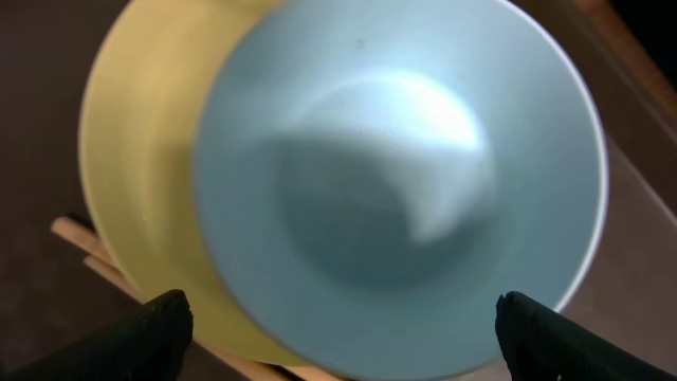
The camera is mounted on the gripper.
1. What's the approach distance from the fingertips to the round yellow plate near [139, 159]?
6.9 centimeters
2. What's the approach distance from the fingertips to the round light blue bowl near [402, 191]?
6.0 centimeters
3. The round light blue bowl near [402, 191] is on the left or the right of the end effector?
right
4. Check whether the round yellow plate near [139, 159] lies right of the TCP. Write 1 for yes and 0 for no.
0
